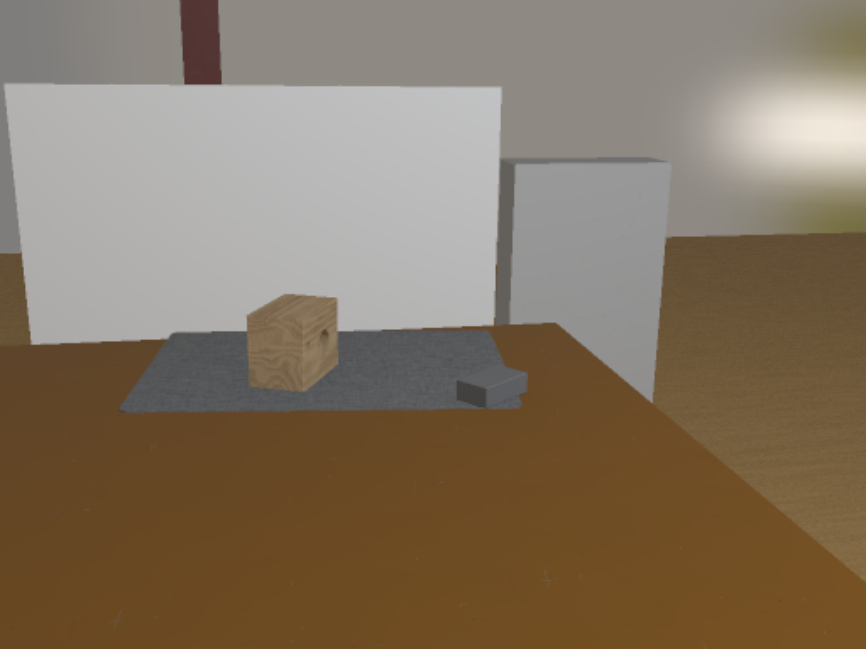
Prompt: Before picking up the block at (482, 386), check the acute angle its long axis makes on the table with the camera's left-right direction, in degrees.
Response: 48

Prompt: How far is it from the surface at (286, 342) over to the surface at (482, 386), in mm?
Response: 202

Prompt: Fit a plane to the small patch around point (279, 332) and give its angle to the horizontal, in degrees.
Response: 90

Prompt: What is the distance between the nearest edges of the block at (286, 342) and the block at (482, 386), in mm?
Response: 152

